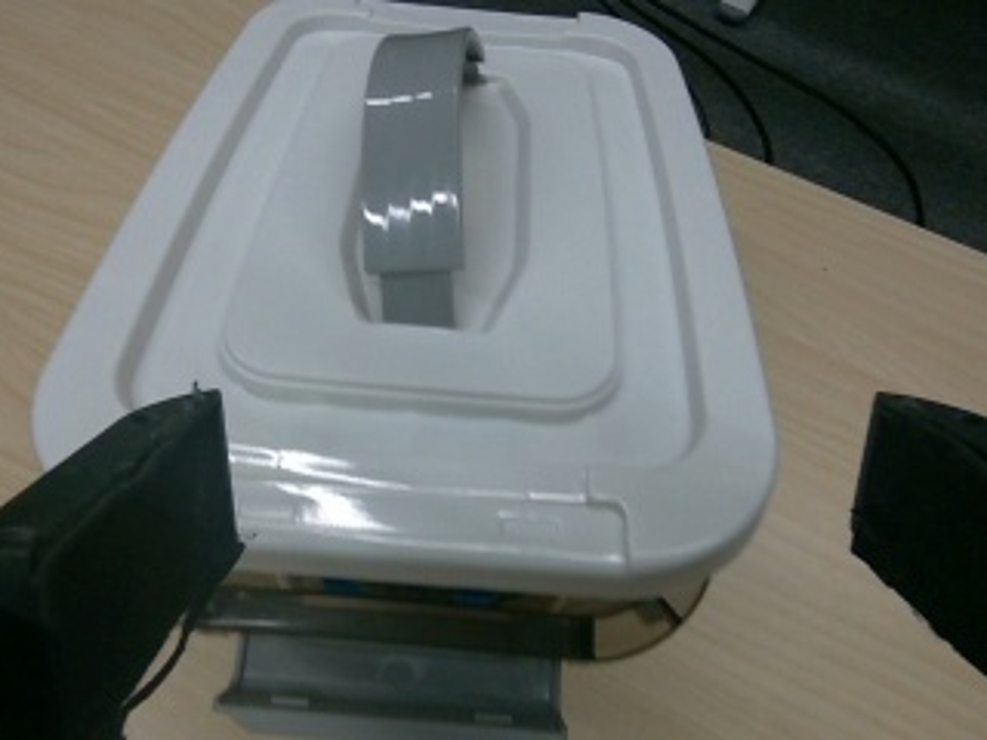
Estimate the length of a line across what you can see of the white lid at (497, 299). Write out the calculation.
Real size: about 19.8 cm
Opposite edges: (96, 274), (748, 316)
Size in pixels = sqrt((748 - 96)^2 + (316 - 274)^2) = 653 px
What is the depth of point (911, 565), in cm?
8.0
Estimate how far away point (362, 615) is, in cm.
16.6
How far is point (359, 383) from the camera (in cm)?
18.8
